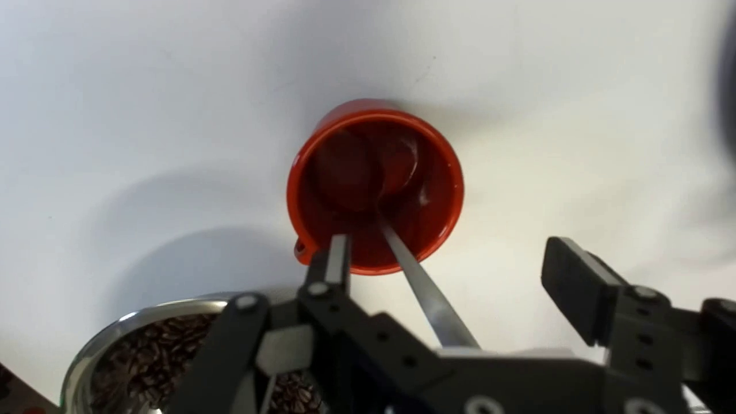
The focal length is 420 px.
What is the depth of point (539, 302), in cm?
36.5
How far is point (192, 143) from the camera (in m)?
0.287
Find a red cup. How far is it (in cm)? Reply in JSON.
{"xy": [376, 164], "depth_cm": 29.3}
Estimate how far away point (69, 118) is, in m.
0.275
